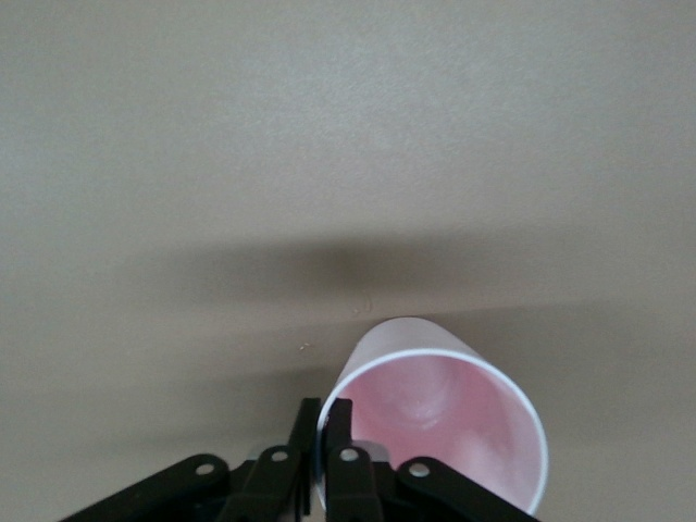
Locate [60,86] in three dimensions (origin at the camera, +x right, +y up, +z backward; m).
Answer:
(-0.130, 0.080, -0.187)

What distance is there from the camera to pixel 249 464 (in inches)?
4.85

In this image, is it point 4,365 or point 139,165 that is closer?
point 139,165

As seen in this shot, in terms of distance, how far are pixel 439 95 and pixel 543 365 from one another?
140 mm

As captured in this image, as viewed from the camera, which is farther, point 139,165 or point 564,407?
point 564,407

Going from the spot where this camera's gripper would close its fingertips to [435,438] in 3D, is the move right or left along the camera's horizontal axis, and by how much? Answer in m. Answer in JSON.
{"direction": "right", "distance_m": 0.051}

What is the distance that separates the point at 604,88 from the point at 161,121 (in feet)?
0.643

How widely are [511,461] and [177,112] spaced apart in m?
0.202

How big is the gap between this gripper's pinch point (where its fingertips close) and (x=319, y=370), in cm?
5.1

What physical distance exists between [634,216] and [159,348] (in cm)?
23.8

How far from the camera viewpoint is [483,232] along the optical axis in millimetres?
196

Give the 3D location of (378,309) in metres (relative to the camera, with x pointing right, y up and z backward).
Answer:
(0.013, -0.021, -0.206)

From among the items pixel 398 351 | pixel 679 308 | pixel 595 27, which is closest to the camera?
pixel 398 351

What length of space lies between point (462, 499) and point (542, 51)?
0.579 ft

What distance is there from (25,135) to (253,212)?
110 mm

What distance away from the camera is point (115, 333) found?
21.2 cm

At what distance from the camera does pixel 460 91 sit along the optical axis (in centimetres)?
18.3

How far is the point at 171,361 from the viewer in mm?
215

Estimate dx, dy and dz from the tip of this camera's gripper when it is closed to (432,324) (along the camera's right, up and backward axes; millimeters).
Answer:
(48, 34, -34)

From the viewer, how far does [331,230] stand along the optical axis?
0.649 ft

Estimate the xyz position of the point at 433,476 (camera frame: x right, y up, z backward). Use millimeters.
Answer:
(21, -54, -106)

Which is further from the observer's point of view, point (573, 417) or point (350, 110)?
point (573, 417)

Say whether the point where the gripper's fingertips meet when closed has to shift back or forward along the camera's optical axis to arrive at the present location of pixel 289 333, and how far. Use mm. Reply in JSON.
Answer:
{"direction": "forward", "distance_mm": 45}

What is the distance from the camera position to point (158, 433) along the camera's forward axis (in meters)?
0.224

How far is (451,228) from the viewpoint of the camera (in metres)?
0.196

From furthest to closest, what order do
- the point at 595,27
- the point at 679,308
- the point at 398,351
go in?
the point at 679,308, the point at 595,27, the point at 398,351

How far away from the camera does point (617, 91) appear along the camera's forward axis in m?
0.182
